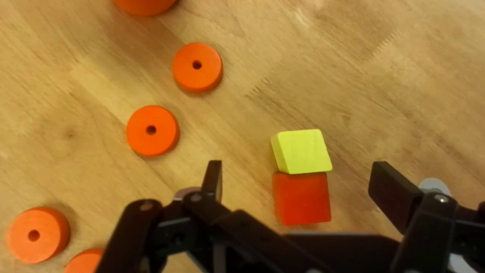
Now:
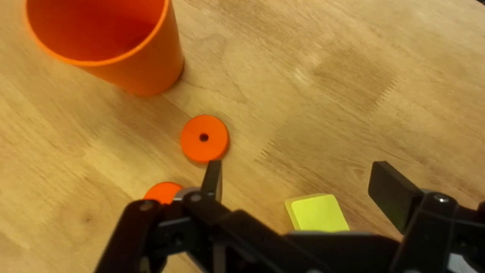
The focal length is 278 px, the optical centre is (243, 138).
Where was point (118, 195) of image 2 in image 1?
[104, 114]
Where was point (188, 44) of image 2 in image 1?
out of view
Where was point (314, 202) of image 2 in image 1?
[300, 134]
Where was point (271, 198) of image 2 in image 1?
[258, 134]
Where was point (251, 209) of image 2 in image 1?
[236, 143]
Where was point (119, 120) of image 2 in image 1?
[110, 38]
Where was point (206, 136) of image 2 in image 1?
[199, 65]
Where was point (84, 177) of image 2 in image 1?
[69, 93]
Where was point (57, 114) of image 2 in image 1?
[43, 24]
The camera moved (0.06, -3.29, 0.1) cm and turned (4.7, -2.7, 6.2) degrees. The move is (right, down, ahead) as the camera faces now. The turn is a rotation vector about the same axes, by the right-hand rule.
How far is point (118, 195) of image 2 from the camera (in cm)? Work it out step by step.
Same point in image 1: (104, 114)
Lens distortion: small
Without the rotation = (104, 114) rotated by (-4.7, 2.7, -6.2) degrees = (120, 151)
Shift in y = 151 - 195 = -44 px
Pixels from centre = 151 - 138 = 13 px
Depth = (focal length × move down - pixels from centre × move ahead) / shift = (278 × (-3.29) - 13 × 0.1) / (-44) = (-914.62 - 1.3) / (-44) = -915.92 / (-44) = 20.8 cm
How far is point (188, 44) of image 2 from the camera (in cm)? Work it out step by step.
Same point in image 1: out of view, so can't triangulate
Estimated depth ≈ 23.1 cm
